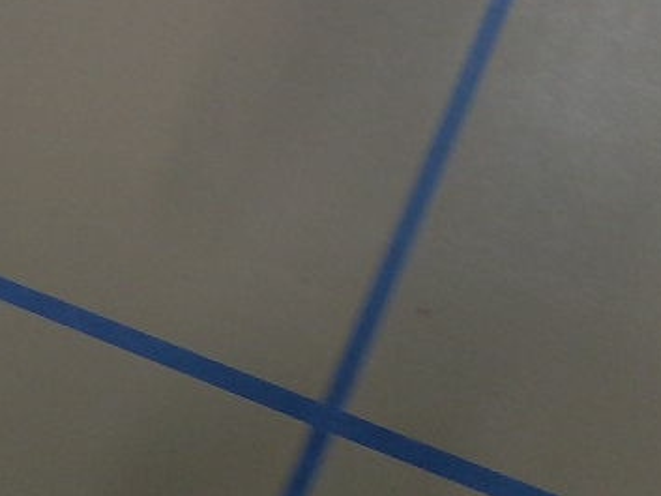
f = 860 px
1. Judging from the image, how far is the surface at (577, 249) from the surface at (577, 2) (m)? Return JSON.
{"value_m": 0.119}
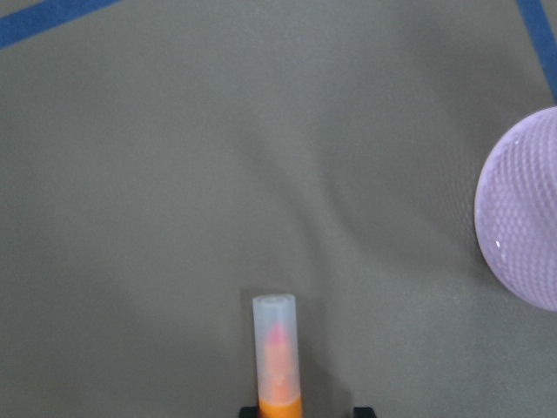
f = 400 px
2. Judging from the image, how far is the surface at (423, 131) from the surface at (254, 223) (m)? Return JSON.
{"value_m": 0.076}
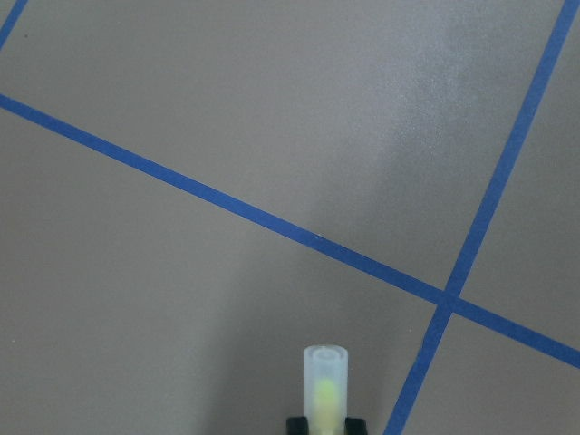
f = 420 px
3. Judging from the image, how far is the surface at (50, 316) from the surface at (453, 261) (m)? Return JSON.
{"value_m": 0.288}
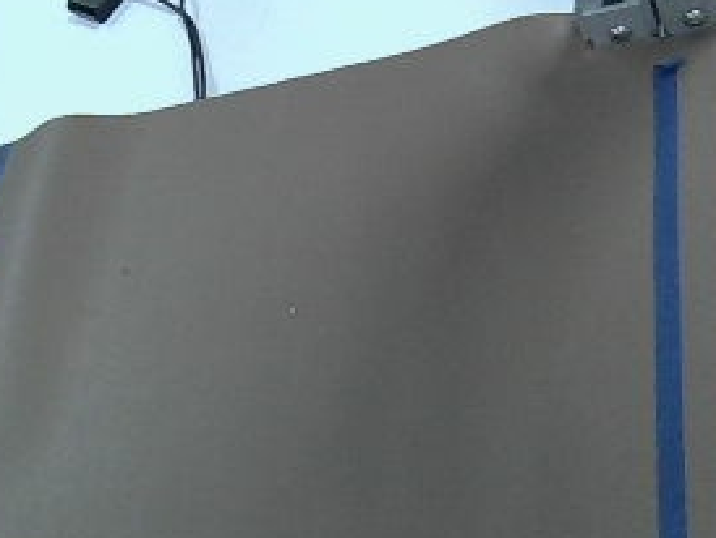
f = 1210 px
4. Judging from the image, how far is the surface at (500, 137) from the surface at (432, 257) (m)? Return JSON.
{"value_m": 0.070}
